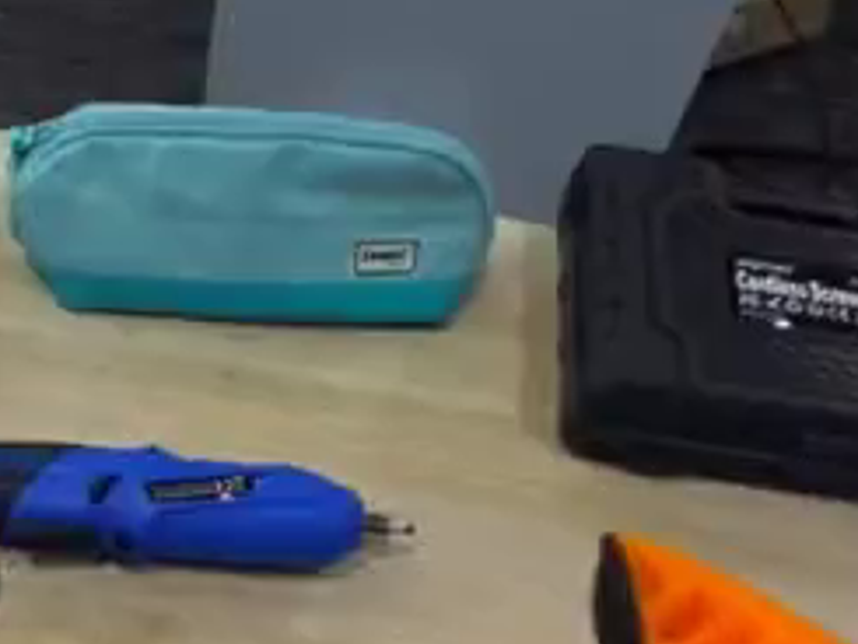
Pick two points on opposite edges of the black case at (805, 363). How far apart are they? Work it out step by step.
Physical span ~ 13.7 cm
Edges: (787, 487), (828, 217)
Span in the image = sqrt((828 - 787)**2 + (487 - 217)**2) = 273 px
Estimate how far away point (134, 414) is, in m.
0.620
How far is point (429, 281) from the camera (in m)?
0.643
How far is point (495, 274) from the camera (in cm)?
68.3
